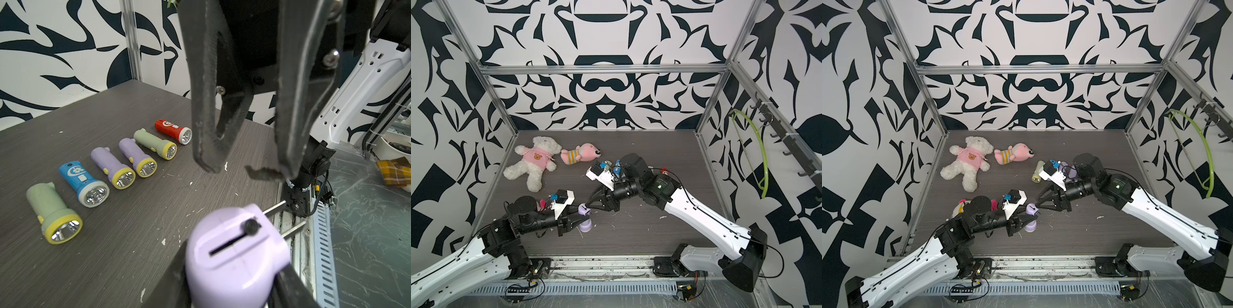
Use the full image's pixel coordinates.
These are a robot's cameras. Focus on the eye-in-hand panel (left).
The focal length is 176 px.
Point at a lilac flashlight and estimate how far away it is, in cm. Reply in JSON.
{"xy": [237, 260], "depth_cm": 6.0}
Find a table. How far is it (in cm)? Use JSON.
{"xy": [133, 114], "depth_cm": 60.7}
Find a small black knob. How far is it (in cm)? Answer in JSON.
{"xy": [252, 225], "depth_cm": 7.1}
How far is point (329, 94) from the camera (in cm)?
9.0
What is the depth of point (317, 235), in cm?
39.0
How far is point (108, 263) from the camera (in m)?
0.287
